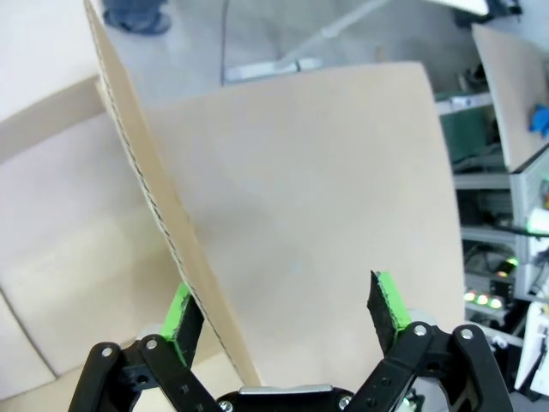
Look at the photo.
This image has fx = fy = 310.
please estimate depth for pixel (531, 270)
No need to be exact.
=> Estimated at 1.08 m.
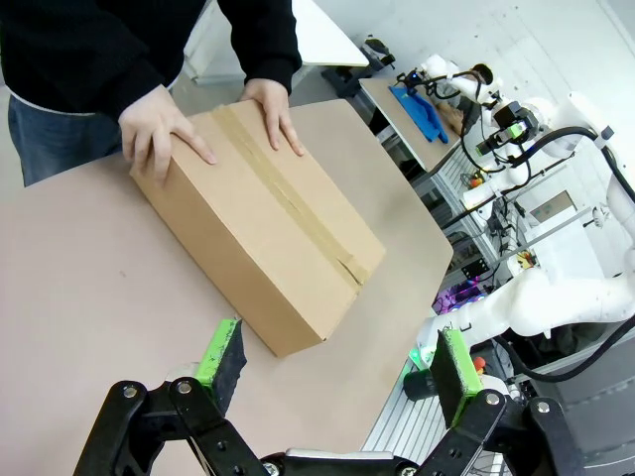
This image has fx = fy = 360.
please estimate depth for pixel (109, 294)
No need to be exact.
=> Estimated at 0.39 m.
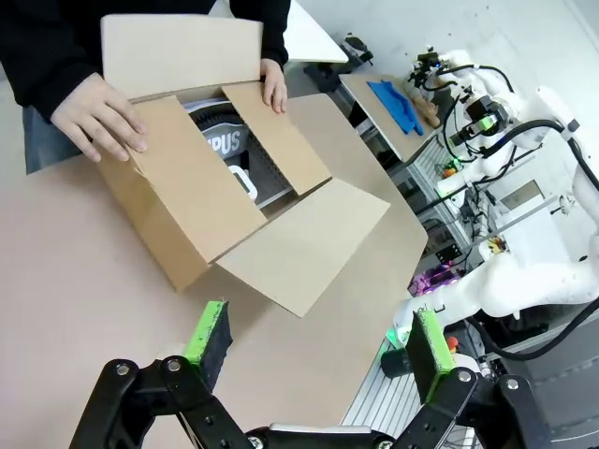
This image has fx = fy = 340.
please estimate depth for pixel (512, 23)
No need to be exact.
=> Estimated at 2.12 m.
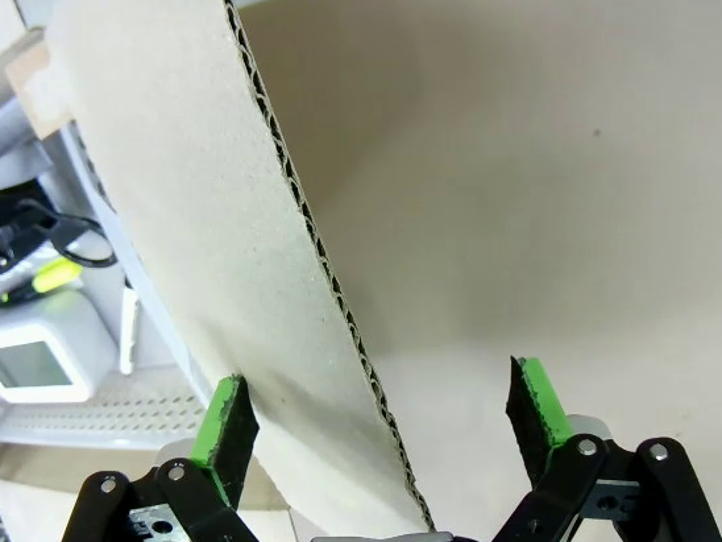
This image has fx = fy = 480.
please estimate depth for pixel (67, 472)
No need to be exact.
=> Estimated at 0.32 m.
